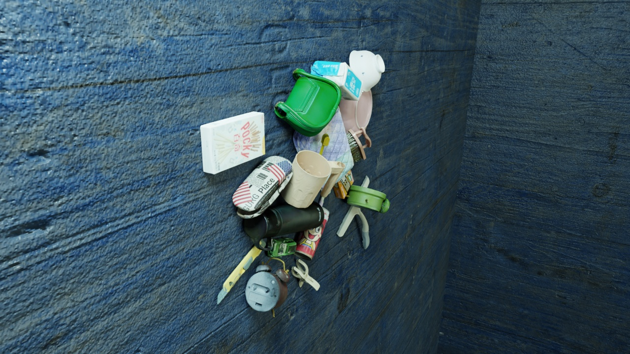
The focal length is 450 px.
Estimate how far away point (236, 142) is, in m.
0.821
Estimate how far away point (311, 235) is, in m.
1.117
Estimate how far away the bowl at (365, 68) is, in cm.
123.7
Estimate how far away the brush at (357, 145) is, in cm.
124.1
